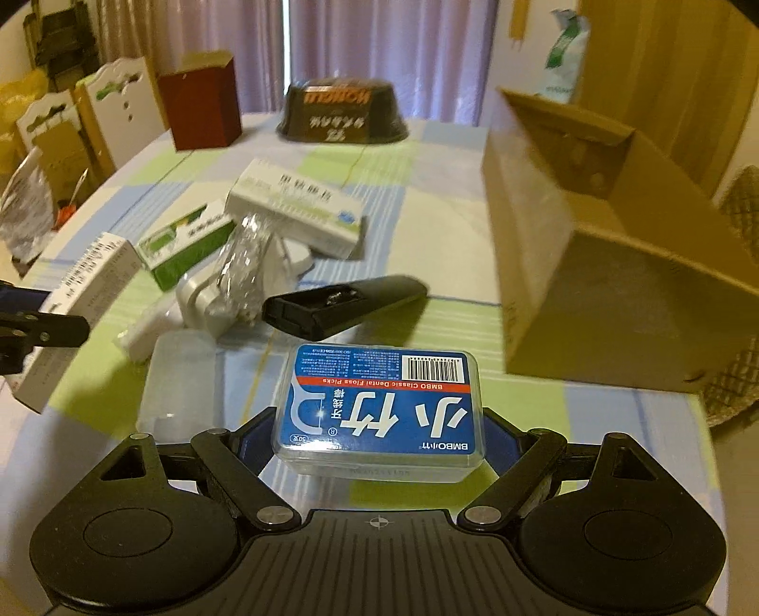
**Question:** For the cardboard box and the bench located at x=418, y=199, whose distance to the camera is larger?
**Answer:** the bench

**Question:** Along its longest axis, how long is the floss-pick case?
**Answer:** 73 millimeters

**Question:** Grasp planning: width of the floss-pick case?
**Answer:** 51 millimeters

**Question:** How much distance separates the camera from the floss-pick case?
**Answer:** 121 millimeters

